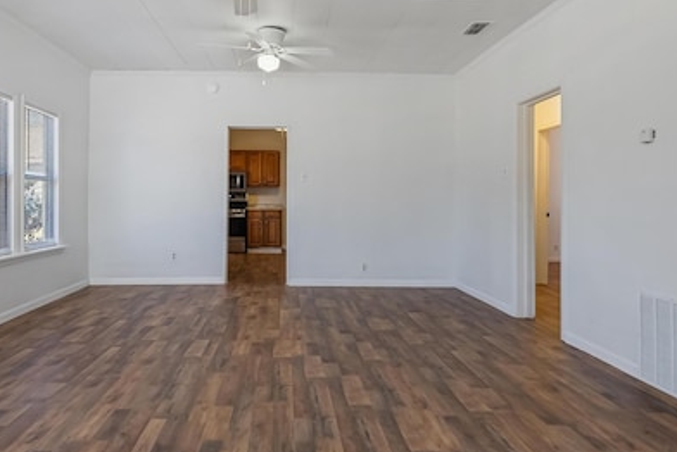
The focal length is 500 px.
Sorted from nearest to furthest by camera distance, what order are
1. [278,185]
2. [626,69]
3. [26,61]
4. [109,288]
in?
[626,69] < [26,61] < [109,288] < [278,185]

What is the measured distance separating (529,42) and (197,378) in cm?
404

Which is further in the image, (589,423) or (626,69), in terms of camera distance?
(626,69)

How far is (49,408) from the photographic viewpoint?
8.37 feet

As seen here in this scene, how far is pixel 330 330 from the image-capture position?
437 centimetres

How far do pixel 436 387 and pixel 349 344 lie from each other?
99 cm

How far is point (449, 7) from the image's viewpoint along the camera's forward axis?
416 cm

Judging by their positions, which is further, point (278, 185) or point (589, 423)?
point (278, 185)

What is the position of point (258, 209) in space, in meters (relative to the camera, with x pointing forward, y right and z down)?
(10.46, -1.76, -0.37)

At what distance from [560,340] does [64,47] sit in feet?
18.3

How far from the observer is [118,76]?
5.99 m

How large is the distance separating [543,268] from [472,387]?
4674mm

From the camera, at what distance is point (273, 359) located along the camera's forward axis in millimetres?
3496

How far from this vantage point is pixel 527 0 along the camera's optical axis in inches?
160

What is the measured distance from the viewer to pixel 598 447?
244 cm

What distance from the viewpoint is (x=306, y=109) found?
6.34 m

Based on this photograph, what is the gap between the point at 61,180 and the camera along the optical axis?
5.29m

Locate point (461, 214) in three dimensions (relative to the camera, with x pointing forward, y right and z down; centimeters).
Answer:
(641, 150, -16)

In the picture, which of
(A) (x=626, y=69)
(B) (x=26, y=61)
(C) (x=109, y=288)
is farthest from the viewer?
(C) (x=109, y=288)

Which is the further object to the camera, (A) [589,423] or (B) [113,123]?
(B) [113,123]

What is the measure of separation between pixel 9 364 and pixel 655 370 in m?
4.06

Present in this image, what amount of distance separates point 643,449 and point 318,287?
428cm

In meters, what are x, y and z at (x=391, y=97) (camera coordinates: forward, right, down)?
(6.47, 0.65, -1.69)
